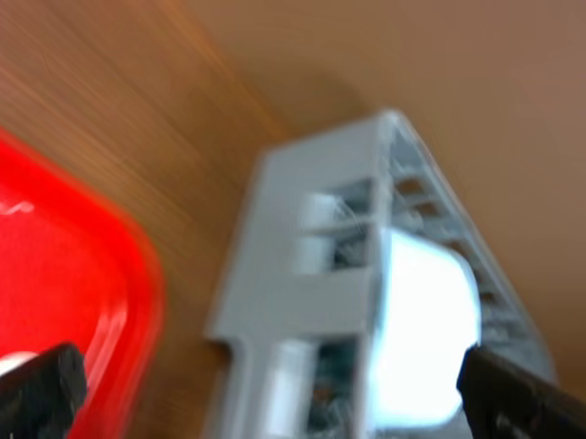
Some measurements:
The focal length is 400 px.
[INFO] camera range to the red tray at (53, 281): 7 inches
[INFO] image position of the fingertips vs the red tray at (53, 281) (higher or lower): lower
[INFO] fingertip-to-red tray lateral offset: left: 4 inches
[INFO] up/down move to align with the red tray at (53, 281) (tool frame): down: 1 inch
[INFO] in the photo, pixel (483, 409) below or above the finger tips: below
